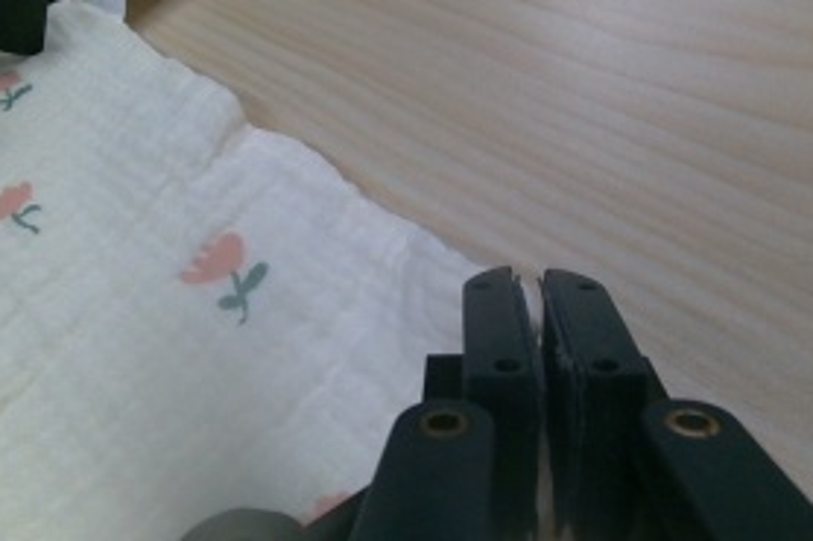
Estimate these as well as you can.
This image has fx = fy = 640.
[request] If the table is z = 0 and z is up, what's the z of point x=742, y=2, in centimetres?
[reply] It's 0.0 cm up.
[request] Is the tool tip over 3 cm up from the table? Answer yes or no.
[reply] No
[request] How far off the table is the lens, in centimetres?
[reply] It's 11.2 cm up.
